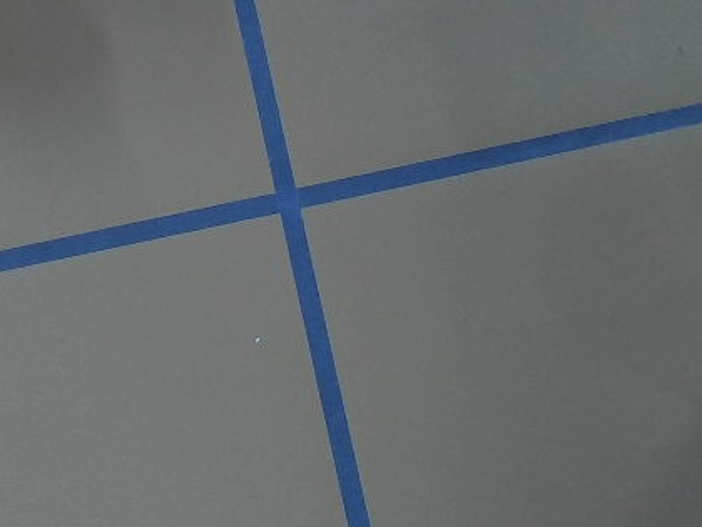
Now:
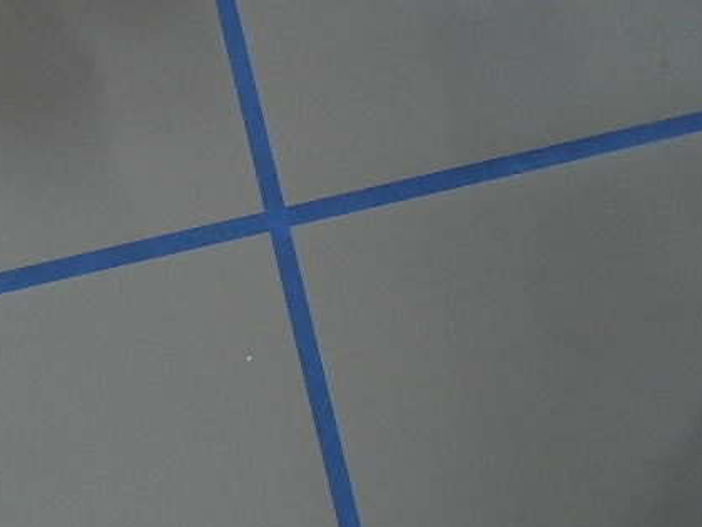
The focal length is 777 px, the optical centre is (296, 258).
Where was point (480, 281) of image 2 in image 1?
[491, 267]
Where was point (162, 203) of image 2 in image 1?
[173, 182]
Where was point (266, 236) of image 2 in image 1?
[277, 218]
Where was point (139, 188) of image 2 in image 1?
[150, 166]
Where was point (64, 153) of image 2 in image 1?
[74, 130]
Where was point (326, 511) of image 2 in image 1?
[332, 493]
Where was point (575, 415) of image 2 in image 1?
[584, 403]
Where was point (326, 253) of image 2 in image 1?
[337, 236]
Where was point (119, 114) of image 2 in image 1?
[131, 92]
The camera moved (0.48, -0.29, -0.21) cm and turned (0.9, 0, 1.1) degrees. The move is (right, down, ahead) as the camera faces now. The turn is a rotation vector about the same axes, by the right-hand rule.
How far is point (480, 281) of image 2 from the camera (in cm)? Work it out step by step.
In image 1: (491, 267)
Lens distortion: small
Corrected for the turn = (491, 267) rotated by (-0.9, 0, -1.1) degrees = (491, 275)
Parallax in x = 491 − 480 = 11 px
Pixels from centre = 491 − 296 = 195 px
Depth = (focal length × move right − pixels from centre × move ahead) / parallax = (777 × 0.48 − 195 × (-0.21)) / 11 = (372.96 − (-40.95)) / 11 = 413.91 / 11 = 37.6 cm
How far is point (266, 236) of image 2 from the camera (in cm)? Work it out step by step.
In image 1: (277, 218)
Lens distortion: small
Corrected for the turn = (277, 218) rotated by (-0.9, 0, -1.1) degrees = (276, 231)
Parallax in x = 276 − 266 = 10 px
Pixels from centre = 276 − 296 = -20 px
Depth = (focal length × move right − pixels from centre × move ahead) / parallax = (777 × 0.48 − (-20) × (-0.21)) / 10 = (372.96 − 4.2) / 10 = 368.76 / 10 = 36.9 cm
